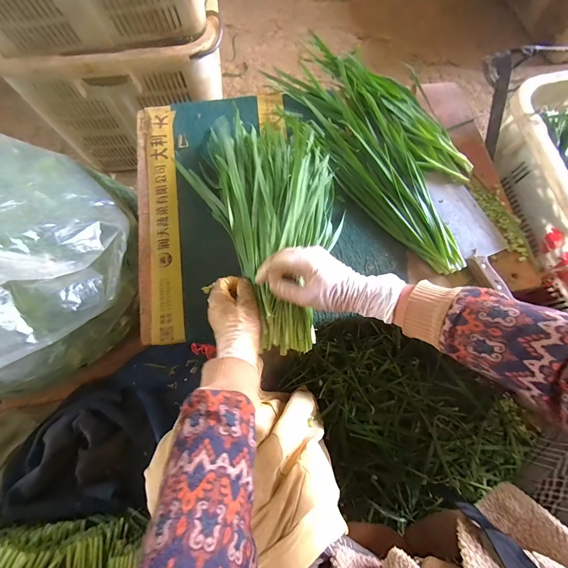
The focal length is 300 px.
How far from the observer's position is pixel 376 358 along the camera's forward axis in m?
0.697

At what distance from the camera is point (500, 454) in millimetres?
707

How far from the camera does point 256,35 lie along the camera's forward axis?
3.726ft

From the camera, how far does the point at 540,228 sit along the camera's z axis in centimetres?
57.3

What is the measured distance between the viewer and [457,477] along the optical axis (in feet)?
2.140

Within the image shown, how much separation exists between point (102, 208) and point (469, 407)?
0.910m

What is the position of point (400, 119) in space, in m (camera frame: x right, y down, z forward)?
(0.228, -0.322, 0.580)

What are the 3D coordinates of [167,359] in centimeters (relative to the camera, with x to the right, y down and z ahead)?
(-28.1, 18.2, 71.8)

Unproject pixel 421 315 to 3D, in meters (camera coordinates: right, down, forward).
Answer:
(0.143, 0.033, 0.310)

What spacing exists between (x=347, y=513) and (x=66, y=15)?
43.80 inches

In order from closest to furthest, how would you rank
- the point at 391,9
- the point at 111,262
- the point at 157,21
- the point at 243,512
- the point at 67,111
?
the point at 243,512 → the point at 111,262 → the point at 157,21 → the point at 67,111 → the point at 391,9

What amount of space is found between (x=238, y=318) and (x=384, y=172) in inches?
15.28

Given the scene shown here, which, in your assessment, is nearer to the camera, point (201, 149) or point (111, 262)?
point (111, 262)

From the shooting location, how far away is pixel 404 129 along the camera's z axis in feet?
1.881

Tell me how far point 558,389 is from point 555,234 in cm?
43.9

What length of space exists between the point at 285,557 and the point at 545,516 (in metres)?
0.311

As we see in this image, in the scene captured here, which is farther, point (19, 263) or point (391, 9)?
point (391, 9)

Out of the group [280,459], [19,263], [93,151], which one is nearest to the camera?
[280,459]

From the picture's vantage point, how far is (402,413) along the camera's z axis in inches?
25.40

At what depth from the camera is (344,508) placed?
2.159 ft

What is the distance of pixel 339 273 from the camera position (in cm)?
34.9

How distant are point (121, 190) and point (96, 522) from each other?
72.5 centimetres

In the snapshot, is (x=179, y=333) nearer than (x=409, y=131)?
Yes
